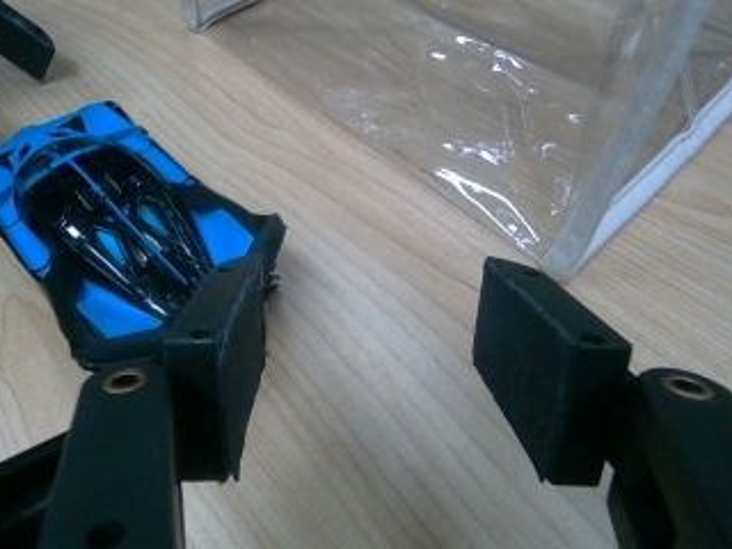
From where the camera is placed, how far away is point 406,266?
0.179m

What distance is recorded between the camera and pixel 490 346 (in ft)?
0.317

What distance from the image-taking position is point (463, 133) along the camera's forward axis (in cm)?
22.3

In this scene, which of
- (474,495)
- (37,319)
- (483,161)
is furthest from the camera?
(483,161)

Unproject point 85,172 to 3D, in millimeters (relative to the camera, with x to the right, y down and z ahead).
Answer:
(-93, -34, 157)

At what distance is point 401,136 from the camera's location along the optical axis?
0.222 m

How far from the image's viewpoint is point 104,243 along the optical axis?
144mm

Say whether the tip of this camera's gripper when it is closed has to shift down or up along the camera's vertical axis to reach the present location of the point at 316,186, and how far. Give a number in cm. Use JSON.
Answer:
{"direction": "up", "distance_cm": 4.2}

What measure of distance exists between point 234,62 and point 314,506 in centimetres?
22.3

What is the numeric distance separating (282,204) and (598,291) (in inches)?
4.64

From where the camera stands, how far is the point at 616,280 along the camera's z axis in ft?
0.579

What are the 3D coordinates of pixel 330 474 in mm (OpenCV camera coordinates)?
(-10, 55, 135)

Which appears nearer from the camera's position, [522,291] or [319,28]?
[522,291]

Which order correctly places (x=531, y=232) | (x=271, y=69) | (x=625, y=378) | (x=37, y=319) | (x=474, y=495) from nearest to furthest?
(x=625, y=378), (x=474, y=495), (x=37, y=319), (x=531, y=232), (x=271, y=69)

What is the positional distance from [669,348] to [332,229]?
11.6 centimetres

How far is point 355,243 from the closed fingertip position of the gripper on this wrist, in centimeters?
7.4

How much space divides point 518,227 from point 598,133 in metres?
0.061

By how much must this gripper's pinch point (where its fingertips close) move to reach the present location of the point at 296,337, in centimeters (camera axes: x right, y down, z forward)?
(-2.2, 1.4, 4.8)

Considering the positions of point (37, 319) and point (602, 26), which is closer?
point (37, 319)

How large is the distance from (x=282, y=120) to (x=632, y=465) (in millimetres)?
201

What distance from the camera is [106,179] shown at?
15.7 centimetres

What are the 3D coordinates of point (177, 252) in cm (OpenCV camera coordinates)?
(-5.7, -0.7, 14.5)

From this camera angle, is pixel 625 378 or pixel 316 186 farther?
pixel 316 186

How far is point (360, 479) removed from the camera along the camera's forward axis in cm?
13.5

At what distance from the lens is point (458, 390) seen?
0.151m

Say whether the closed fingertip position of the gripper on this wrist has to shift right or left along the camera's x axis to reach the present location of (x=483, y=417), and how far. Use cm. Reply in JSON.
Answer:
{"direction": "right", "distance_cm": 3.5}

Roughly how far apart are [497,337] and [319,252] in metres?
0.099
